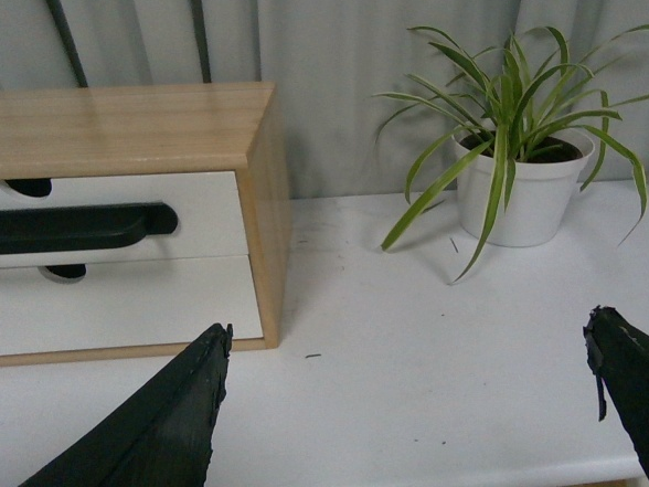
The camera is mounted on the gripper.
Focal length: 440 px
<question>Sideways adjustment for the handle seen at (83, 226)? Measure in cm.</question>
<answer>left 22.2 cm</answer>
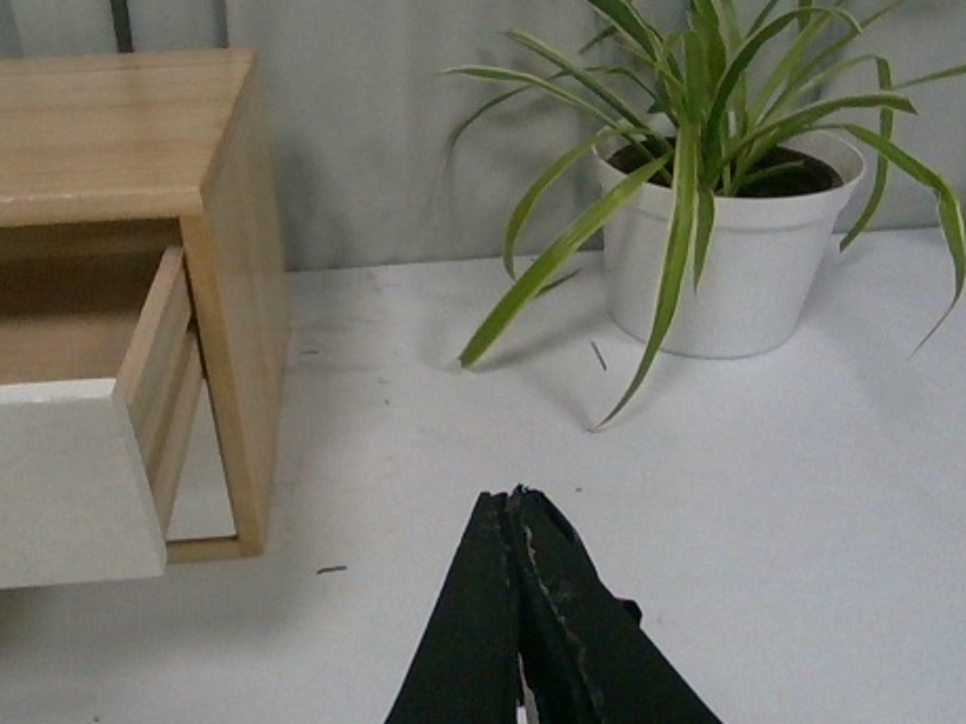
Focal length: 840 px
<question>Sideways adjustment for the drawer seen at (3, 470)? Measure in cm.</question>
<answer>left 12.7 cm</answer>
